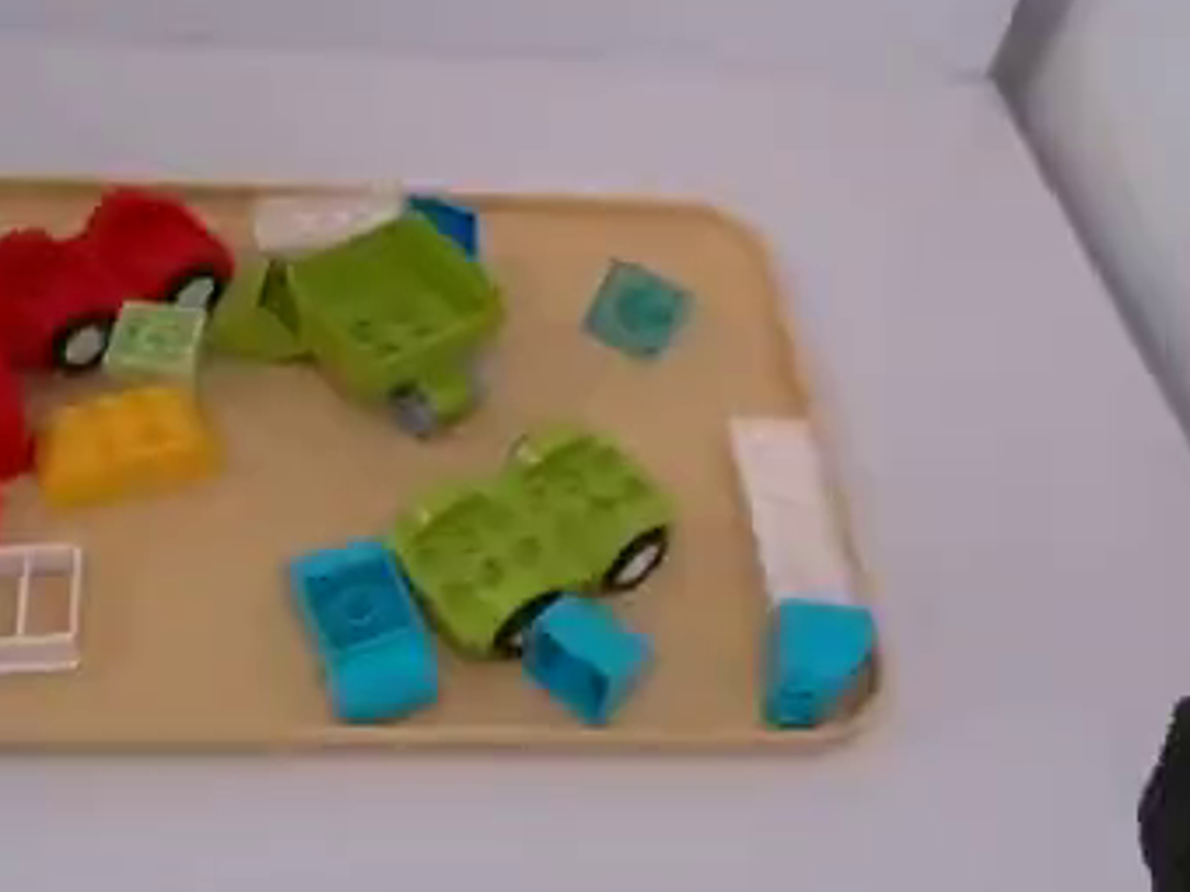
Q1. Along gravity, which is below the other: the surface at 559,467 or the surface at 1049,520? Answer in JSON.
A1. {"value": "surface at 1049,520"}

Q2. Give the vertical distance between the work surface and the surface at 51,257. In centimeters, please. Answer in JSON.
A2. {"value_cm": 3.1}

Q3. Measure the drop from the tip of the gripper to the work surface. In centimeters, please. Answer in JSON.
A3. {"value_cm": 31.5}

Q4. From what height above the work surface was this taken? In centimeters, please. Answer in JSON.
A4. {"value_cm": 40.5}

